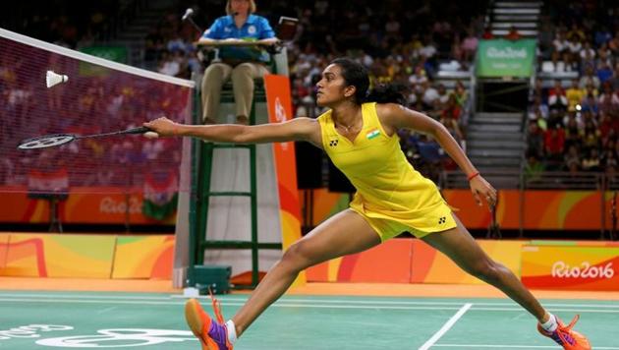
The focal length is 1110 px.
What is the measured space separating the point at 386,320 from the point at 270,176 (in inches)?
147

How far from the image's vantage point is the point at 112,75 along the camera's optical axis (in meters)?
11.5

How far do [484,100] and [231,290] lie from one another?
13765 millimetres

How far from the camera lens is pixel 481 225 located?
821 inches

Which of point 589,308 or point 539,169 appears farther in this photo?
point 539,169

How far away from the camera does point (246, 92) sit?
40.7 ft

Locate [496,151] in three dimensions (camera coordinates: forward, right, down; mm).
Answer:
(23406, 3951, -487)

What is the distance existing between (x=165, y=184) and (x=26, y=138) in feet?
8.80

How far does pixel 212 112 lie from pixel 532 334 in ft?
16.2

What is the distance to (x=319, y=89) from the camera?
685cm

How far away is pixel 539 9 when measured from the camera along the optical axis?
2927cm

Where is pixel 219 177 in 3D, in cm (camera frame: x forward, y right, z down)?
(1331, -108, 3)

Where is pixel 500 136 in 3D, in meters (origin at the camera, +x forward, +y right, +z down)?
(23.97, 4.13, -0.84)

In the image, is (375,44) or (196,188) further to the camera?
(375,44)

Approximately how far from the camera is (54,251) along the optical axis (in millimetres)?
14609

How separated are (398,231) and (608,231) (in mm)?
14196

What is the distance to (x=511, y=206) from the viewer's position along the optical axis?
20.7 m

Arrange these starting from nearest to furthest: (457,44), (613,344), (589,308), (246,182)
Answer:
(613,344)
(589,308)
(246,182)
(457,44)

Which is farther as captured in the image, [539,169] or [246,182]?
[539,169]

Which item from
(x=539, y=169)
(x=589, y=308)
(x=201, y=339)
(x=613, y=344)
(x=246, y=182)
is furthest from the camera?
(x=539, y=169)

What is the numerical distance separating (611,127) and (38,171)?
1399 centimetres

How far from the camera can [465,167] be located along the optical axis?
266 inches

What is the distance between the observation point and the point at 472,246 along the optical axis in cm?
691
